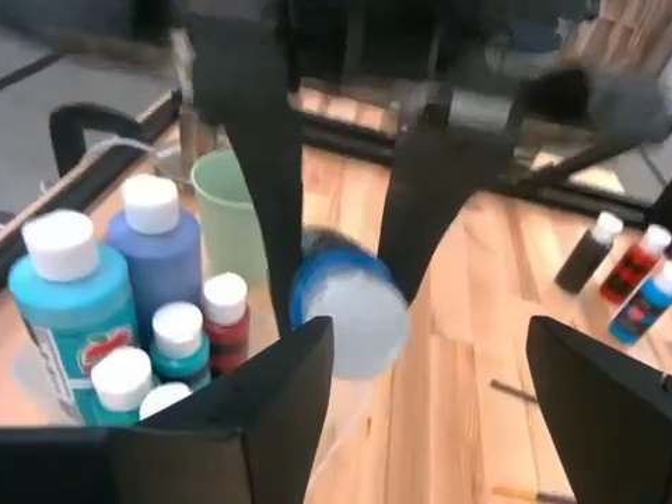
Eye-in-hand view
From the hand's current position, the cap located at 56,233 is to the left.
From the hand's current position, the blue bottle located at 153,233 is to the left.
The cap located at 56,233 lies ahead of the gripper tips, along the gripper axis, by 10.2 cm.
The camera depth at the blue bottle located at 153,233 is 25.0 cm.
